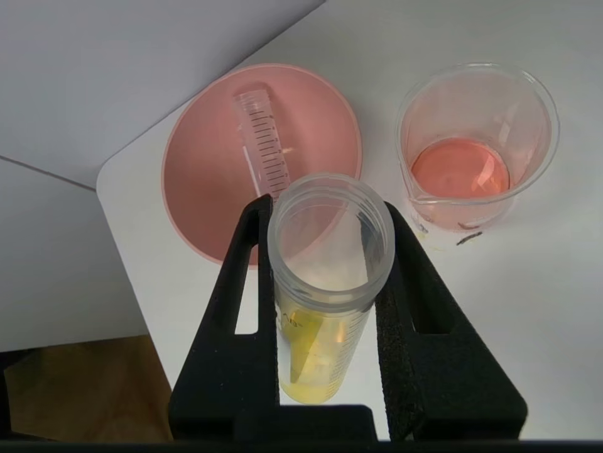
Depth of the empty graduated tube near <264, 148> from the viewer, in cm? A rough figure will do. About 30 centimeters.
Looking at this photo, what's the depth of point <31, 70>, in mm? About 282 millimeters.
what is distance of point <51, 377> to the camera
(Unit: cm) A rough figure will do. About 129 centimeters.
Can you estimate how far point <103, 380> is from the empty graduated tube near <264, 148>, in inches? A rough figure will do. About 48 inches.
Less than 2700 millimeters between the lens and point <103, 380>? Yep.
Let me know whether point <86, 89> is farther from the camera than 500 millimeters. Nope.
